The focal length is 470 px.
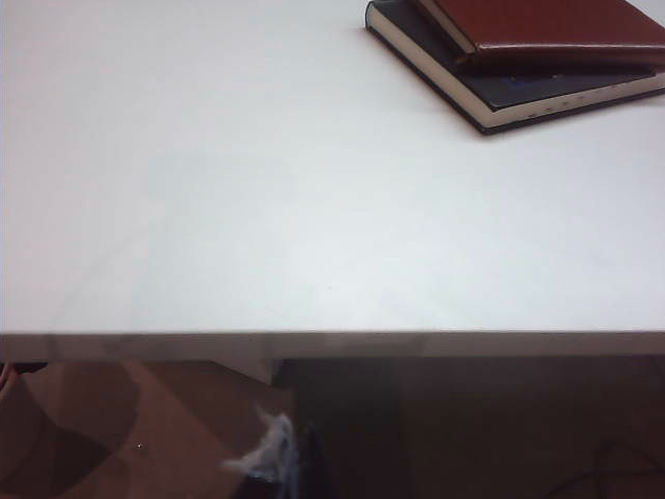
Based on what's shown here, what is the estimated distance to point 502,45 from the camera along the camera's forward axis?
357mm

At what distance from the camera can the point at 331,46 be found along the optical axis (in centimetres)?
41.0

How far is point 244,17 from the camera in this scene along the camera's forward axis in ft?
1.389

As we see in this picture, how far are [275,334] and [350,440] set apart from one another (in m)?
0.796

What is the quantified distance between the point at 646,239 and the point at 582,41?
181 millimetres

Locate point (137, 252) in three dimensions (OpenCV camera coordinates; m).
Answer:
(-0.096, 0.001, 0.237)

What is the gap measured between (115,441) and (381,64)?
2.756 feet

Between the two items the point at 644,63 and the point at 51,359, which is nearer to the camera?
the point at 51,359

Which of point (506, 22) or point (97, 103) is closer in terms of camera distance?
point (97, 103)

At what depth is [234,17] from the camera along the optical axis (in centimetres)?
42.1

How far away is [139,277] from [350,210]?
119 mm

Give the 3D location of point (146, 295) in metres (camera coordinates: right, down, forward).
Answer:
(-0.086, 0.021, 0.221)

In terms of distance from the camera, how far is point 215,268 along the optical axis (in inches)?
9.31

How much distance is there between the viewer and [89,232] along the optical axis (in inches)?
9.52

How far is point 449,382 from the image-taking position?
40.92 inches

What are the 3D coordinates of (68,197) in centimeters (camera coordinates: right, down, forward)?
(-14.0, -2.7, 25.5)

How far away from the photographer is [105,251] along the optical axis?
235 mm

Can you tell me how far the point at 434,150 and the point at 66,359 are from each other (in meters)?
0.249

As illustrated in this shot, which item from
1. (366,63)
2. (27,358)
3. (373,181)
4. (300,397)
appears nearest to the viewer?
(27,358)

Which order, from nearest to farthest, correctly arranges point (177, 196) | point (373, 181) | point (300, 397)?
1. point (177, 196)
2. point (373, 181)
3. point (300, 397)

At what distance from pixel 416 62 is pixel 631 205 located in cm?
19.7

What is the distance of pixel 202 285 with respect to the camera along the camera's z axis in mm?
229

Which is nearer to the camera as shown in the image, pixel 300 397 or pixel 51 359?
pixel 51 359
